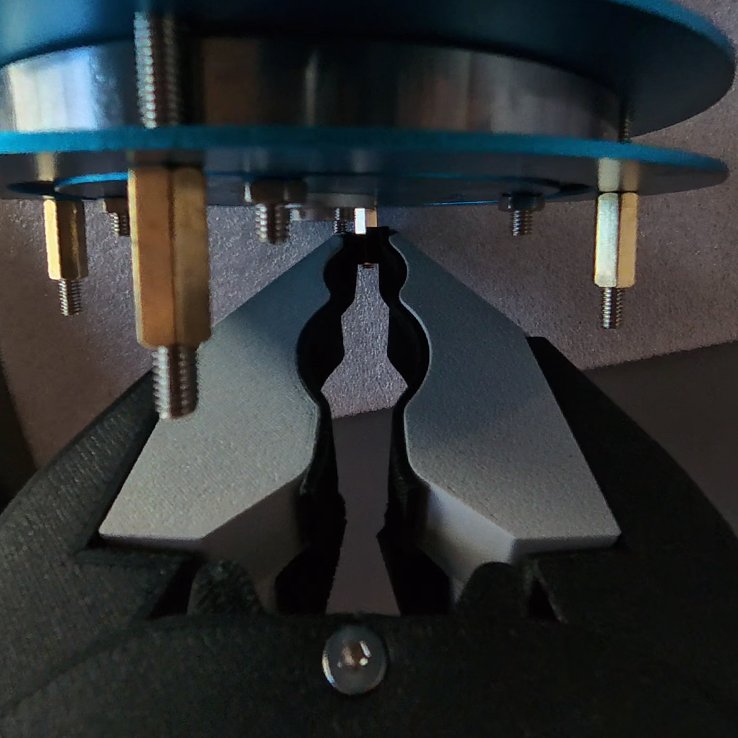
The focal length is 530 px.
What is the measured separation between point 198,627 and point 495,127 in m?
0.060

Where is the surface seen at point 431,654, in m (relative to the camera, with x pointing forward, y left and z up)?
(0.055, -0.006, -0.026)

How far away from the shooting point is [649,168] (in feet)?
0.191

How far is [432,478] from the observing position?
0.074 meters

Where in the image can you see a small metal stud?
[362,221]

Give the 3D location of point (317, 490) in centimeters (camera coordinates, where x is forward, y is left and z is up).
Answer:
(7.6, 0.7, -1.6)

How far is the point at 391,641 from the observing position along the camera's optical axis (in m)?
0.056

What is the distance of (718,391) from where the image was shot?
6.25 inches

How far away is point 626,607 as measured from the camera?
6.2cm

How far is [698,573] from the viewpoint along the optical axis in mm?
65

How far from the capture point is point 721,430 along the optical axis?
162 millimetres

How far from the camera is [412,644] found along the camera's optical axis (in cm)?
5.6
